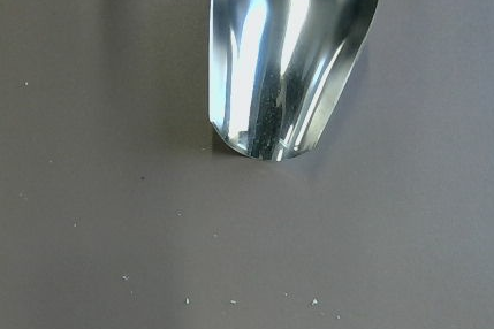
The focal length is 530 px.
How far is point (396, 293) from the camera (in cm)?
33.5
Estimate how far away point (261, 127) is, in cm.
32.6
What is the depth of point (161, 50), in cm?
34.3
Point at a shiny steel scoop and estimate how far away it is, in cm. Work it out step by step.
Pixel: (294, 4)
Opposite edges: (210, 51), (359, 51)
Size in the image = 359 - 210 = 149 px
Physical size ≈ 8.8 cm
Distance = focal length · physical size / size in the image = 530 · 8.8 / 149 = 31.3 cm
